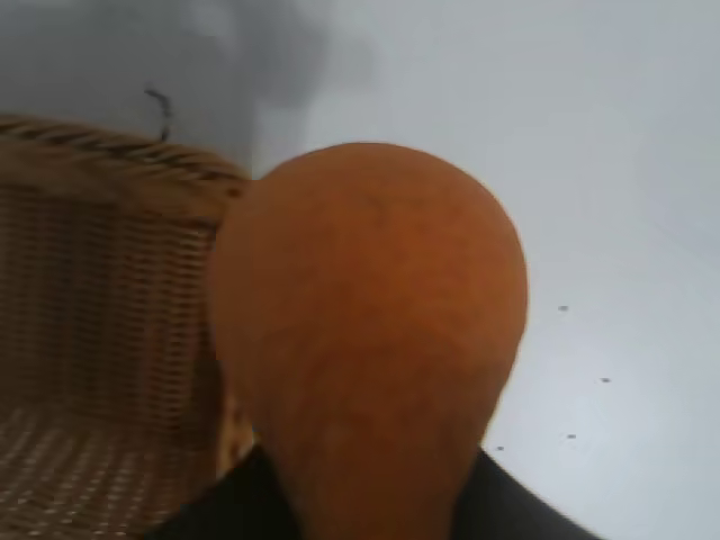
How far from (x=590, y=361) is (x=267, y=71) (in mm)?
222

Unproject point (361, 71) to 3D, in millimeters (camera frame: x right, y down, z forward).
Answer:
(-1, -92, 288)

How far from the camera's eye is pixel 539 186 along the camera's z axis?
29.0cm

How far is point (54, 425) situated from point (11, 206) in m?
0.12

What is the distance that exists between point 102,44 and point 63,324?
0.15 metres

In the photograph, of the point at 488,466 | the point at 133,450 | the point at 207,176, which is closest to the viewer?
the point at 488,466

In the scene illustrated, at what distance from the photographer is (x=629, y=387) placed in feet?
0.99

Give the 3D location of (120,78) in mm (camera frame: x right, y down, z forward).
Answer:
(-124, -91, 296)

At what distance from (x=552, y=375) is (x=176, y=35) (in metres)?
0.26

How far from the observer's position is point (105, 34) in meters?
0.29

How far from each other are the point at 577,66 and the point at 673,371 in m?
0.16

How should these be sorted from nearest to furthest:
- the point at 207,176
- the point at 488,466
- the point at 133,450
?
the point at 488,466, the point at 207,176, the point at 133,450

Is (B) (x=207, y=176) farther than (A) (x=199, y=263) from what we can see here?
No

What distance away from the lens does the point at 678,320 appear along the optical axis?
294mm

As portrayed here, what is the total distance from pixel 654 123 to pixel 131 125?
26.2cm

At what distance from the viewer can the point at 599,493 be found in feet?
1.02

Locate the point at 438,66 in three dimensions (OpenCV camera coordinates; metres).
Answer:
(0.036, -0.093, 0.285)

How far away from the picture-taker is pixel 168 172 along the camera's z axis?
21.8 cm

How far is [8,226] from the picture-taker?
306 millimetres

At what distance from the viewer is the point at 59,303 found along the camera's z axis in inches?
12.23

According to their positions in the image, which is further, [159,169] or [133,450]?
[133,450]

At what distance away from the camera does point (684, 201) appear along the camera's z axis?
287 millimetres
